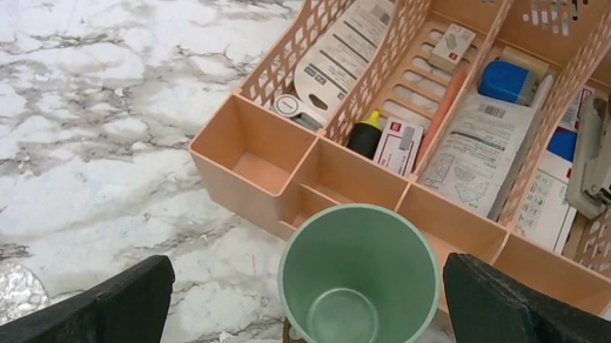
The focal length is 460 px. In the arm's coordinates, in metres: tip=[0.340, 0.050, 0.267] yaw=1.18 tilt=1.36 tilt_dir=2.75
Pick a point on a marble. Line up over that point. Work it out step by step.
Marble: at (82, 92)
Going straight down, the gripper lands at: (308, 329)
Offset right in the image ≈ -0.239 m
Offset up in the image ≈ 0.275 m
Image right, in the arm's axes = (cos(yaw), sin(yaw)) = (cos(1.18), sin(1.18)) = (0.381, 0.925)
Image up, in the arm's axes = (-sin(yaw), cos(yaw)) = (-0.925, 0.381)
Move = offset right × image right + offset up × image up = -0.239 × (0.381, 0.925) + 0.275 × (-0.925, 0.381) = (-0.345, -0.116) m
Goal = tip + move = (0.340, 0.050) + (-0.345, -0.116) = (-0.005, -0.066) m
Distance to move = √((-0.345)² + (-0.116)²) = 0.364 m
Lined up already (within 0.02 m)? 0.364 ≥ 0.02, so no
